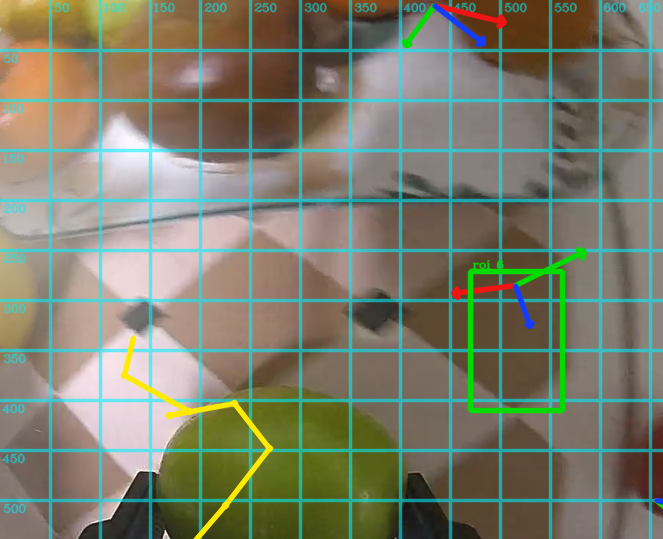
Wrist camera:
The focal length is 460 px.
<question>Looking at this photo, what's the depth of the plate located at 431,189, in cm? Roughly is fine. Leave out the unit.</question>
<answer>12</answer>
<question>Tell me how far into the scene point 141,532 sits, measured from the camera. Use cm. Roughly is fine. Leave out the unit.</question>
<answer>8</answer>
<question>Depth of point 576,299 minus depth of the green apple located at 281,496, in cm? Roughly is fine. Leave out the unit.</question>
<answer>5</answer>
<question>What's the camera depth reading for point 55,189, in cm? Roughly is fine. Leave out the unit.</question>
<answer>16</answer>
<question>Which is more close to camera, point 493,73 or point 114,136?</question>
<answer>point 493,73</answer>
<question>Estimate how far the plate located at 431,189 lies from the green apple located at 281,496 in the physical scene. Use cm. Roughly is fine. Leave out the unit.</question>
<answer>8</answer>
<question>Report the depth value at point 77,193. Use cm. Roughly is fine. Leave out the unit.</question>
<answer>16</answer>
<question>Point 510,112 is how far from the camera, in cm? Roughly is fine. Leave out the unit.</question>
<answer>14</answer>
